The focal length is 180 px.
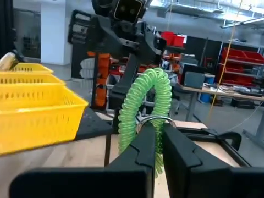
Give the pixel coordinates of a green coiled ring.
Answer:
[147,113]

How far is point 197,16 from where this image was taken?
4527 millimetres

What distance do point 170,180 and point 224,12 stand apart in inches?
209.99

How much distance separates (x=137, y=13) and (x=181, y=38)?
198.6cm

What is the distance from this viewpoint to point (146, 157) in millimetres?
63

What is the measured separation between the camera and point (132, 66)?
0.629 metres

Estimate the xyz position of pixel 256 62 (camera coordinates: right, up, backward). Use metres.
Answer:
(3.197, 0.935, -4.357)

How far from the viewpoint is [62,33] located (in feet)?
16.020

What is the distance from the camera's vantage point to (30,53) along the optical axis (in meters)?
4.977

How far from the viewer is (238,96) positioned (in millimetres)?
2132

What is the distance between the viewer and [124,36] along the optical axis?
0.324 m

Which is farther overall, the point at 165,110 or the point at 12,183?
the point at 165,110

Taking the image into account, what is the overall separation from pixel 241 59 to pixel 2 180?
5225mm

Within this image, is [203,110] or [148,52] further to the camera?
[203,110]

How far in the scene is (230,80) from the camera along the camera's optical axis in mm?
4492

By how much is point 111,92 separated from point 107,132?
30.3 cm

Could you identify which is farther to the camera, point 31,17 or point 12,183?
point 31,17

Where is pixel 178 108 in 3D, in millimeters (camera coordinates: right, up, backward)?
(956, -195, -3555)
